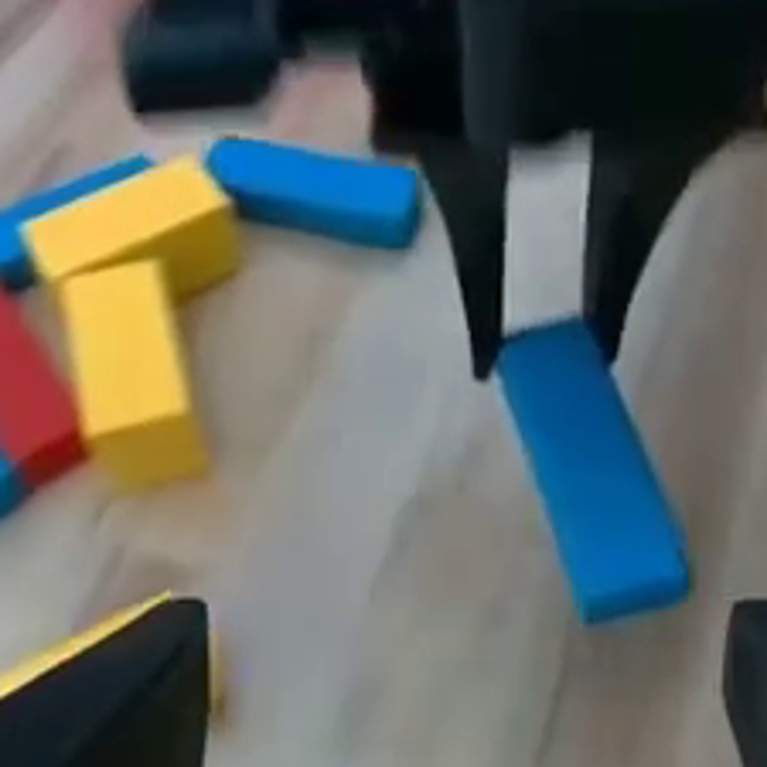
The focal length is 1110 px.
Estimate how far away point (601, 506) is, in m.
0.245
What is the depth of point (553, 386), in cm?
26.3
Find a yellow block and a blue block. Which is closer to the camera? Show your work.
Yellow block: pixel (161, 216), depth ≈ 34.2 cm
Blue block: pixel (622, 553), depth ≈ 23.8 cm
Compare the depths: 23.8 < 34.2
Closer: blue block
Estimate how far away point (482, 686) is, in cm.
28.3
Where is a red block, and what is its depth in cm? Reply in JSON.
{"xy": [8, 380], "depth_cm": 33.0}
